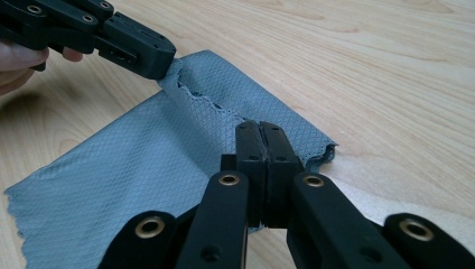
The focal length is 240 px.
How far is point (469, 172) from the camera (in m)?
0.123
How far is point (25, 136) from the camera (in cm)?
18.1
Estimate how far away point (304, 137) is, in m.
0.116
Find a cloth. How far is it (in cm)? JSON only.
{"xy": [140, 168], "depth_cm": 14.1}
